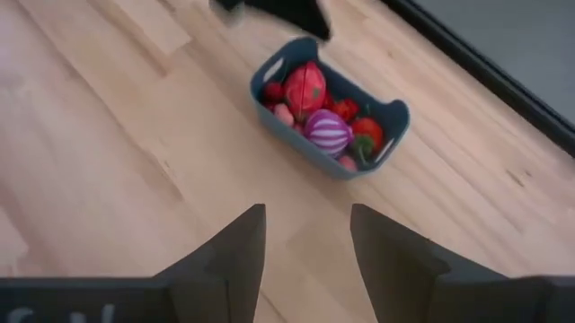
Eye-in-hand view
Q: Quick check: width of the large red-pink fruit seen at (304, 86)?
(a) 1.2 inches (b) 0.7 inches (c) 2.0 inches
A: c
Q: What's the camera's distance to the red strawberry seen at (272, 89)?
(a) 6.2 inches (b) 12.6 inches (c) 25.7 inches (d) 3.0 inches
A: b
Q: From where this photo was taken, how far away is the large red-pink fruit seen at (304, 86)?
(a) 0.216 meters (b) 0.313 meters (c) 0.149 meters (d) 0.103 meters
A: b
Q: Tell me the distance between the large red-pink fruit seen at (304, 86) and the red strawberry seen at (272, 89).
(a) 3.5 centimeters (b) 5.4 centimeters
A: a
